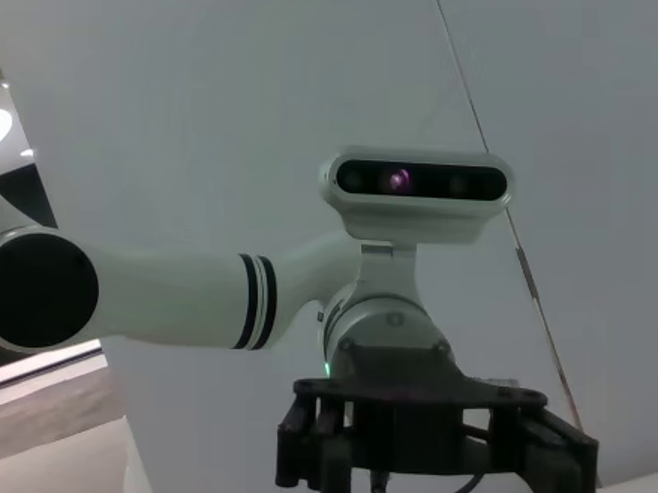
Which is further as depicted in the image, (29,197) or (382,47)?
(29,197)

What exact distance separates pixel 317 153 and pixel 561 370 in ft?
0.926

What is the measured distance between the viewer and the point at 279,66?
2.579 feet

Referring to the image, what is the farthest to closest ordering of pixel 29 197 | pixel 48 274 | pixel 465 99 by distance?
pixel 29 197
pixel 465 99
pixel 48 274

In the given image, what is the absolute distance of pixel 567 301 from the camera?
78.7 cm

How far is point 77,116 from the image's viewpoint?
815mm

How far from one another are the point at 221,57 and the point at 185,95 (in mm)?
47

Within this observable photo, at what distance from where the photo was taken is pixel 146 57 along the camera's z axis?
0.799 m

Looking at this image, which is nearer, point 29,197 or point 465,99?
point 465,99

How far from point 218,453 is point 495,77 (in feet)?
1.368

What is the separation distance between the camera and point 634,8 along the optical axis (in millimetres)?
745

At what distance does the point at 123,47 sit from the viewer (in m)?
0.800

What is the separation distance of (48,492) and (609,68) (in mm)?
4266

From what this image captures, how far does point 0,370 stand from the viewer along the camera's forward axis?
5.033m

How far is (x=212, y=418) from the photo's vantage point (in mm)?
835

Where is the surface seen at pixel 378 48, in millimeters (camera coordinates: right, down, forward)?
(42, -170, 773)

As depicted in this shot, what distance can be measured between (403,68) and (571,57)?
0.453ft

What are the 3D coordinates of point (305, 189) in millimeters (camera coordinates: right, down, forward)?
(-21, -50, 799)

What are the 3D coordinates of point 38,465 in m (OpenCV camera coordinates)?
(-1.440, 1.082, 4.538)

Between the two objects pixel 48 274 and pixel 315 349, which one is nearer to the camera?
pixel 48 274

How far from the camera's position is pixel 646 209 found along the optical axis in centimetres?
76.8

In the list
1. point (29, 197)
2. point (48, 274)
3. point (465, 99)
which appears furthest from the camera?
point (29, 197)

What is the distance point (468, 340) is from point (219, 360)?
8.80 inches
